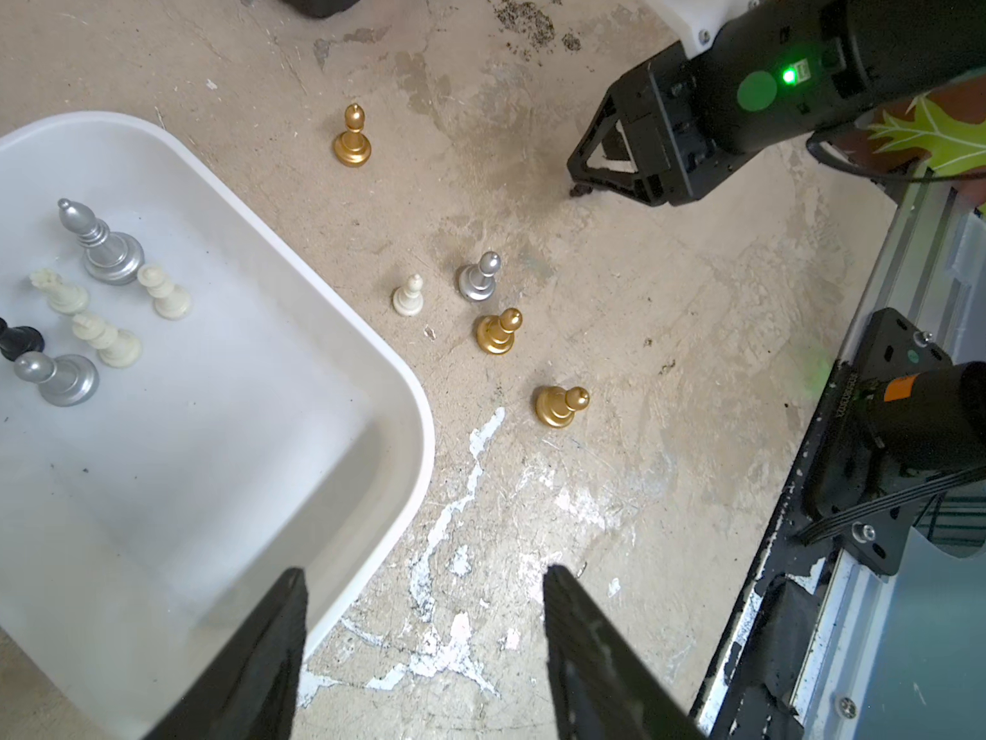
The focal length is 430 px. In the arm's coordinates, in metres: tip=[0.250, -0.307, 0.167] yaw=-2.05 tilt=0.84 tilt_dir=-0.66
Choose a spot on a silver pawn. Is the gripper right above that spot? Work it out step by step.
Silver pawn: at (64, 377)
Going straight down, the gripper lands at: (388, 557)
Error right in the image: about -0.159 m
Error up in the image: about 0.076 m
Image right, in the arm's axes = (cos(yaw), sin(yaw)) = (cos(-2.05), sin(-2.05)) = (-0.461, -0.887)
Image up, in the arm's axes = (-sin(yaw), cos(yaw)) = (0.887, -0.461)
Move = error right * image right + error up * image up = -0.159 * (-0.461, -0.887) + 0.076 * (0.887, -0.461) = (0.141, 0.106) m
Target = tip + move = (0.250, -0.307) + (0.141, 0.106) = (0.391, -0.201) m
Distance to move = sqrt(0.141^2 + 0.106^2) = 0.176 m
Lined up (within 0.02 m)? 0.176 >= 0.02, so no
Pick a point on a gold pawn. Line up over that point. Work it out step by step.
Gold pawn: at (557, 404)
Going straight down, the gripper lands at: (388, 557)
Error right in the image: about 0.110 m
Error up in the image: about 0.076 m
Image right, in the arm's axes = (cos(yaw), sin(yaw)) = (cos(-2.05), sin(-2.05)) = (-0.461, -0.887)
Image up, in the arm's axes = (-sin(yaw), cos(yaw)) = (0.887, -0.461)
Move = error right * image right + error up * image up = 0.110 * (-0.461, -0.887) + 0.076 * (0.887, -0.461) = (0.017, -0.133) m
Target = tip + move = (0.250, -0.307) + (0.017, -0.133) = (0.267, -0.440) m
Distance to move = sqrt(0.017^2 + (-0.133)^2) = 0.134 m
Lined up to begin with (within 0.02 m)? 0.134 >= 0.02, so no
